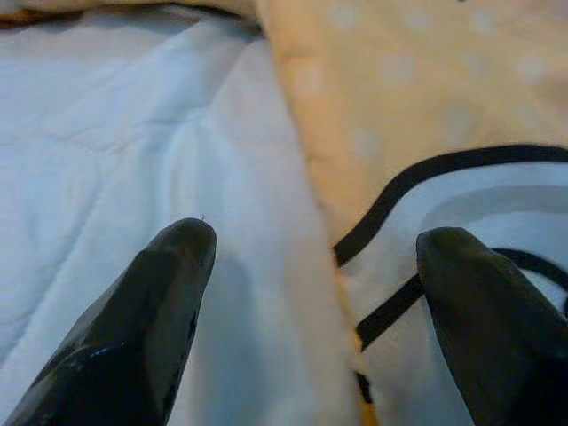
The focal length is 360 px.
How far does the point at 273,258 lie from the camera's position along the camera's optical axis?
12.1 centimetres

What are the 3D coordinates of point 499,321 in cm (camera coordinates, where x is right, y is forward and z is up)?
(3.8, 6.6, -2.0)

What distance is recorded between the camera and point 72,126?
15.3 cm

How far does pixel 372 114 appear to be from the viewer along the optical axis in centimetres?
11.8

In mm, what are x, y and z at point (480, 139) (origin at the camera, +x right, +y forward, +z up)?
(61, 114, 23)

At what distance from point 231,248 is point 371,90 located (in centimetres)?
7.2

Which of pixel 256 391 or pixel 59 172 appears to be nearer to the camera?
pixel 256 391

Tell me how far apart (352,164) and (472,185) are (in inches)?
1.42

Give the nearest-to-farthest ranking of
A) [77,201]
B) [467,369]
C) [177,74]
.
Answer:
[467,369] < [77,201] < [177,74]

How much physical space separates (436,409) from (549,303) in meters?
0.040

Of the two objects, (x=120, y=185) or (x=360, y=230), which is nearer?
(x=360, y=230)

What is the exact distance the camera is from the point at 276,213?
12.8 centimetres

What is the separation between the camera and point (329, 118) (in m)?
0.118

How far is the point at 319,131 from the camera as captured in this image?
0.118 meters

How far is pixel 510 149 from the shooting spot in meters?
0.111

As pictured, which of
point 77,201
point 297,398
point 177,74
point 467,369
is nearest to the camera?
point 467,369

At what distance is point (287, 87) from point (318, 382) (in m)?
0.098

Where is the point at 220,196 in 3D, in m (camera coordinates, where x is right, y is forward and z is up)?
(-0.026, 0.139, 0.007)

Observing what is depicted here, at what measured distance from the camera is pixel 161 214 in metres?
0.134

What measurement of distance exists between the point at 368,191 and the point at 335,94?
0.115ft

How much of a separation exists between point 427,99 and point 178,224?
88mm

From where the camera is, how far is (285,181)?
0.134 m

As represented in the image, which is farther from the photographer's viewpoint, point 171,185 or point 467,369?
point 171,185
